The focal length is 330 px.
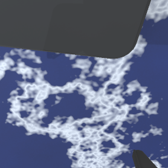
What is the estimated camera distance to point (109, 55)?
16.5 centimetres

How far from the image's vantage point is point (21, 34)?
154mm

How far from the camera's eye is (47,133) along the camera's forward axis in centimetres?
21.1

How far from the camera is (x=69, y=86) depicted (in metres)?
0.19

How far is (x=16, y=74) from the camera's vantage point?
0.18m

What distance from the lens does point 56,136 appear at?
0.21 meters

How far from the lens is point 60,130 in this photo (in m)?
0.21
